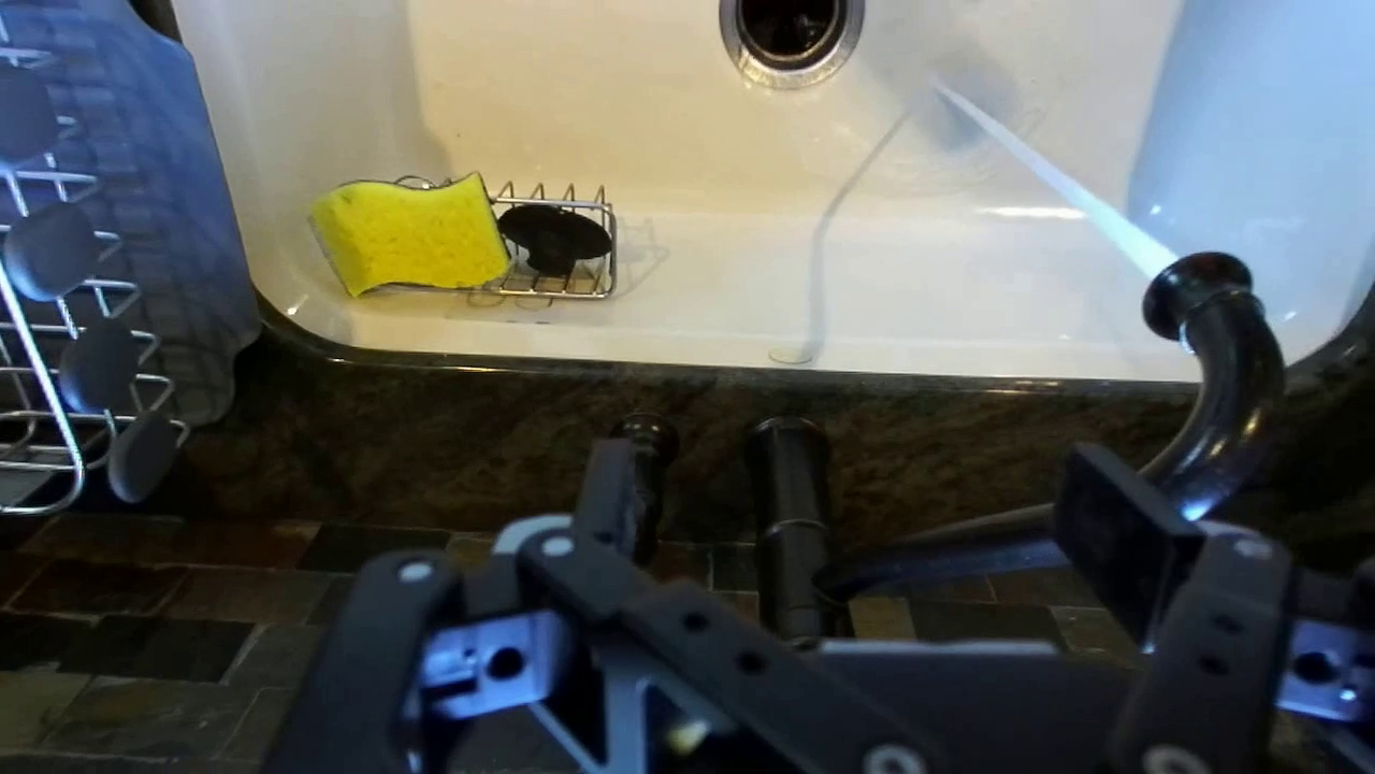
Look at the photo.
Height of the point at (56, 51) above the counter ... 3.3 cm.
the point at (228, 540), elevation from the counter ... 2.1 cm.
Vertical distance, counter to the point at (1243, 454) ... 26.0 cm.
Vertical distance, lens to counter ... 45.9 cm.
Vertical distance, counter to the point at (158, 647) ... 11.8 cm.
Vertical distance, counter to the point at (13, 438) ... 7.1 cm.
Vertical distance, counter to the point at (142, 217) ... 3.2 cm.
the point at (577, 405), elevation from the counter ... 0.0 cm.
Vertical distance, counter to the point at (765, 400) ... 0.0 cm.
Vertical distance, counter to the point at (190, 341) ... 3.0 cm.
